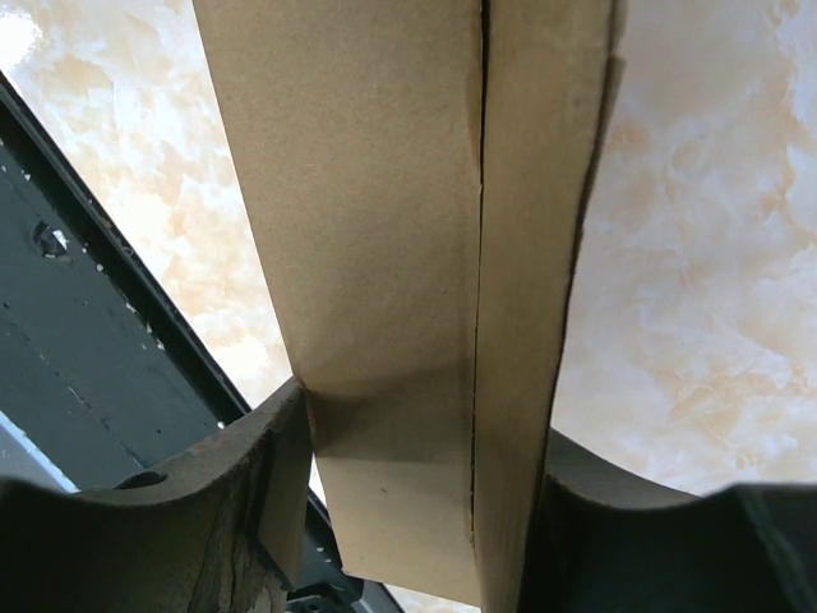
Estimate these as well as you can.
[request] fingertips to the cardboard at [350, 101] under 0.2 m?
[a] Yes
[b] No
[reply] a
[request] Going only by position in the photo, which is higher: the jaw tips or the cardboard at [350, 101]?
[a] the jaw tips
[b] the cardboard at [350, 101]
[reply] b
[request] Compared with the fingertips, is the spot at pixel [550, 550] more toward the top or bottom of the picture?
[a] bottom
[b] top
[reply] a
